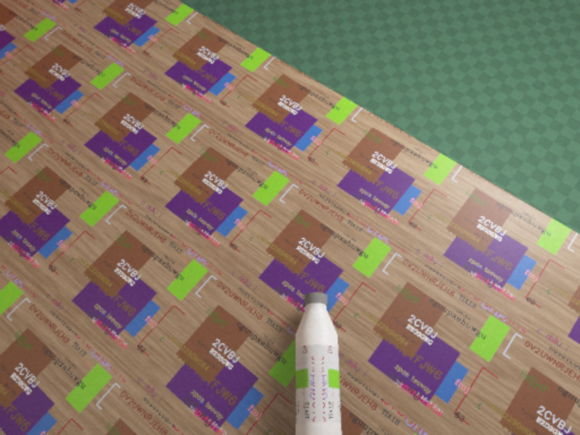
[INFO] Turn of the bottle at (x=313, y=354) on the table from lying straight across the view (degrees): 90
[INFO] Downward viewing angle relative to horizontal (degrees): 64
